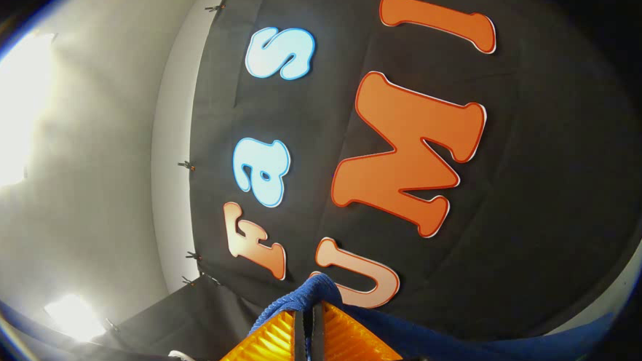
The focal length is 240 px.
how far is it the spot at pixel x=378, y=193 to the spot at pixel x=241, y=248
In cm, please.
About 64.2 cm
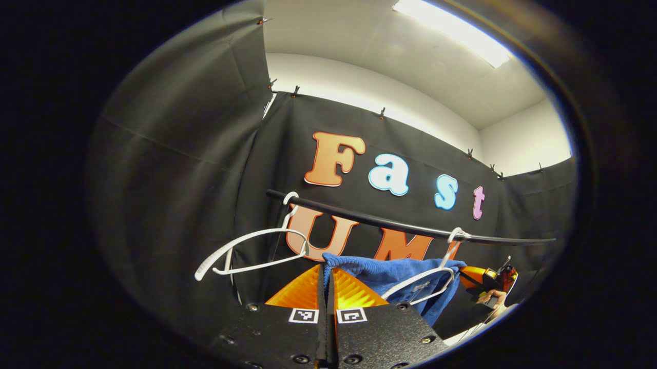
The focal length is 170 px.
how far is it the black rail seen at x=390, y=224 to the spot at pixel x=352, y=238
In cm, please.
About 49.1 cm
